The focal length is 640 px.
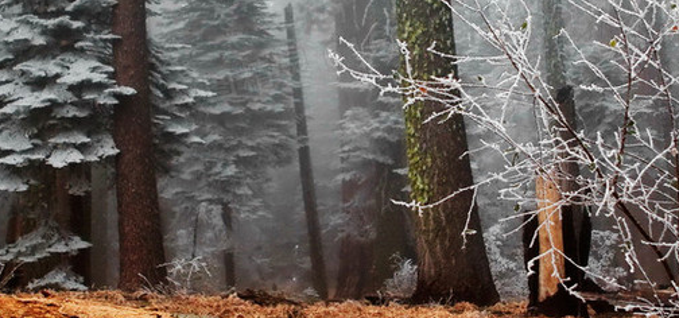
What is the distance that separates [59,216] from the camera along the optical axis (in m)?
11.4

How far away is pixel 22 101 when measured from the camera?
10.7m

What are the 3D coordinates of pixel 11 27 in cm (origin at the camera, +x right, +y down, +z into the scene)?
(-554, -221, 1148)

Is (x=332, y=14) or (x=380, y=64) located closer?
(x=380, y=64)

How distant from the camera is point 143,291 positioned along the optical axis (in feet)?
25.6

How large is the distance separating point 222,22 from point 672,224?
60.6ft

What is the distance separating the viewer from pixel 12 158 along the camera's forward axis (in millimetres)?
10653

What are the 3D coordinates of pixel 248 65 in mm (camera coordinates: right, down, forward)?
(-2682, -2807, 19729)

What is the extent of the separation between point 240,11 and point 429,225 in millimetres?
13697

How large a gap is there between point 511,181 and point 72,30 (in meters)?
10.6

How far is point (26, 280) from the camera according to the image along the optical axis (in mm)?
11216

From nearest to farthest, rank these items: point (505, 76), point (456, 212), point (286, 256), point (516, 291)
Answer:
1. point (505, 76)
2. point (456, 212)
3. point (516, 291)
4. point (286, 256)

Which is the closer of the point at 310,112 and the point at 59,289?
the point at 59,289

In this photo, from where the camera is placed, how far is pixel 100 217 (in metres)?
21.6

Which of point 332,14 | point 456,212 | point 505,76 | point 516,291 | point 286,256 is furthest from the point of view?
point 286,256

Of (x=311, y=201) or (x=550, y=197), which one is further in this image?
(x=311, y=201)

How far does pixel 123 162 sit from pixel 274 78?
34.2 feet

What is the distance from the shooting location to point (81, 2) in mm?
11372

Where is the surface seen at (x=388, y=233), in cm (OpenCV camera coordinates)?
(124, 184, 1533)

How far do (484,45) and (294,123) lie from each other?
6710 millimetres

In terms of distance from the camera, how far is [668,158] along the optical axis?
2.97 meters

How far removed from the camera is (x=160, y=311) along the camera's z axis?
4.71 meters

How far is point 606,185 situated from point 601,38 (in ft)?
65.9
